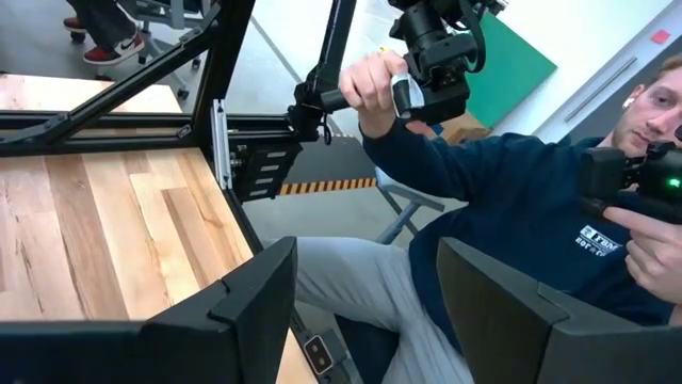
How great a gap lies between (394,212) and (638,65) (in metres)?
2.25

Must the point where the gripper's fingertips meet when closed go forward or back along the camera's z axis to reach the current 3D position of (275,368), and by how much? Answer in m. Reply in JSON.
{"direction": "back", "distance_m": 0.025}

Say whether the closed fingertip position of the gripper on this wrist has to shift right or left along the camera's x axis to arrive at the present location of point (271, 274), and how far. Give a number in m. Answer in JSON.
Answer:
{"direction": "left", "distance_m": 0.026}

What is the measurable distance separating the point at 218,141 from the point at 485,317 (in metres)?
0.59

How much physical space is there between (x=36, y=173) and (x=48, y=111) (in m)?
0.11

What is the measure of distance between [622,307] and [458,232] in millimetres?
377

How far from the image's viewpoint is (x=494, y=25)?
3148 mm

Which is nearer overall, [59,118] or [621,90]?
[59,118]

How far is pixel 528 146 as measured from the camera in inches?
34.62

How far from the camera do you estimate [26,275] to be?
0.39 m

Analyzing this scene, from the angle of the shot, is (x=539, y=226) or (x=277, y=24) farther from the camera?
(x=277, y=24)

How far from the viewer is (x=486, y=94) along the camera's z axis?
10.622 ft

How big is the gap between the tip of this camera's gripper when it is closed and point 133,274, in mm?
448

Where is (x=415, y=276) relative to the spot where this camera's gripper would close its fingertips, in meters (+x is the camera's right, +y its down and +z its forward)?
(0.182, 0.199, 0.813)

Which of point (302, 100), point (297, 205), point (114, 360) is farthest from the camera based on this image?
point (297, 205)

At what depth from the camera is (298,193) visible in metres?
2.00

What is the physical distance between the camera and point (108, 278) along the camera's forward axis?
1.406 ft

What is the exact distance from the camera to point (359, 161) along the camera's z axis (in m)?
2.44

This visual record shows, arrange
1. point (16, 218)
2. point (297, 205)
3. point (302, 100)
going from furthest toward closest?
point (297, 205), point (302, 100), point (16, 218)

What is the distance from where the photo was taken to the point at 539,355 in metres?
0.06

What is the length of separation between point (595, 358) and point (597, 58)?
3.57m

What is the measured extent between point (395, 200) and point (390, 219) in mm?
213

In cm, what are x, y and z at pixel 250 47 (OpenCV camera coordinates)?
(-75.9, -121.2, 282.8)

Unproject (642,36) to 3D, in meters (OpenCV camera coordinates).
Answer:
(2.262, -1.197, 2.591)

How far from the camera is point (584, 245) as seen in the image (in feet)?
2.31

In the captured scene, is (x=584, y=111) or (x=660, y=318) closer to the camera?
(x=660, y=318)

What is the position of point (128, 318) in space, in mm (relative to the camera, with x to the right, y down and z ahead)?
(-258, 148, 411)
